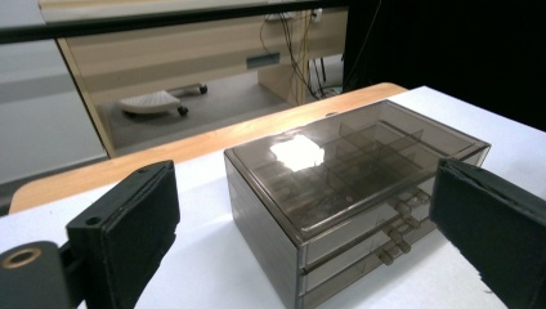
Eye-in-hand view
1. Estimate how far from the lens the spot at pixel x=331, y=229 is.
Around 19.9 cm.
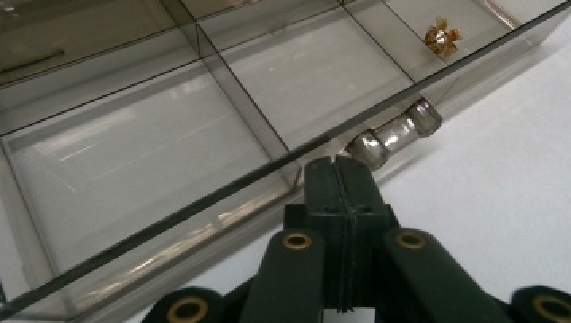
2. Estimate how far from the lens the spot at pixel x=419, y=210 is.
Around 11.8 cm.
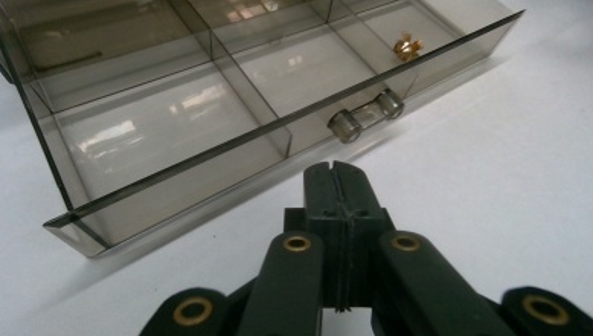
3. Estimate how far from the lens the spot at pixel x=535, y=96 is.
Around 18.5 cm.
